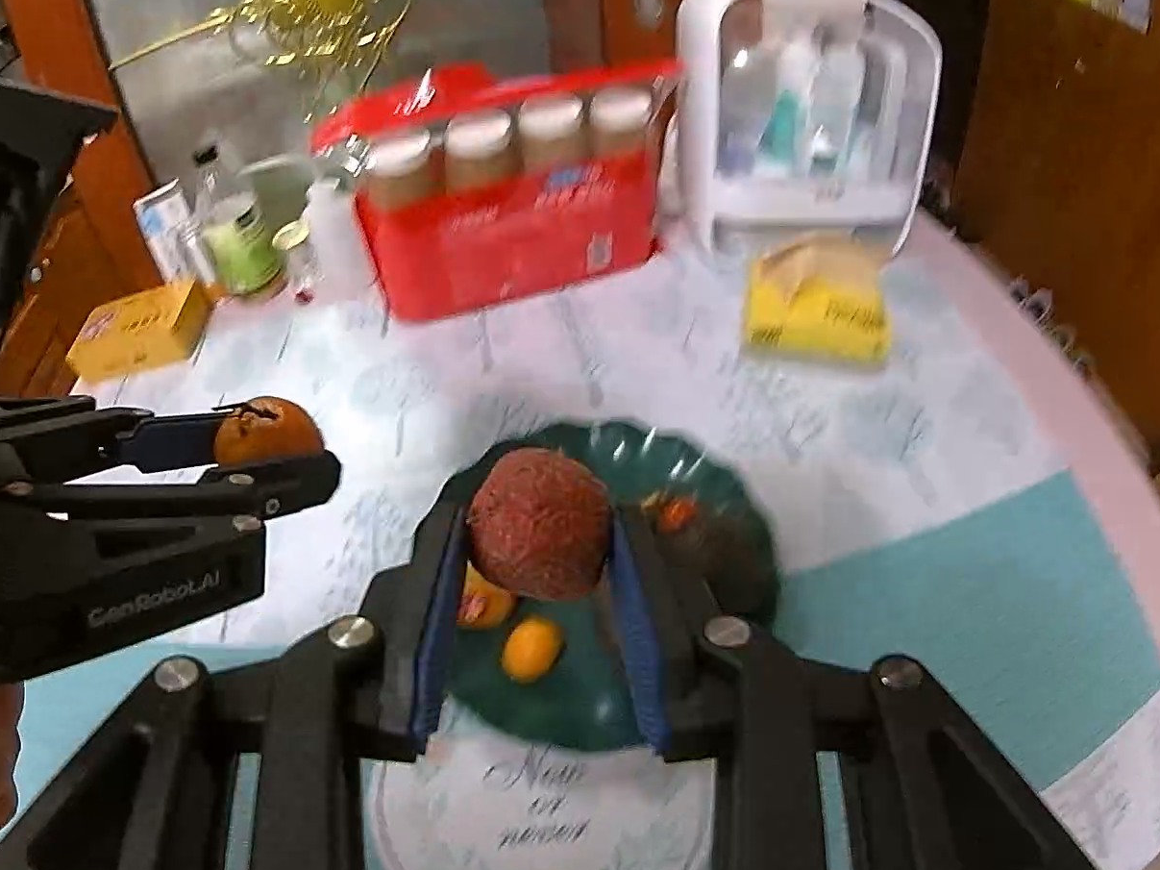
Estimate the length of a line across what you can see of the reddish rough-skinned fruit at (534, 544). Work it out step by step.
Real size ≈ 3.1 cm
Endpoints: (525, 597), (553, 450)
Apparent size = √((553 − 525)² + (597 − 450)²) = 150 px
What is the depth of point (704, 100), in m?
0.480
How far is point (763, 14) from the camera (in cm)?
48.7
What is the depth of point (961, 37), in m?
1.594
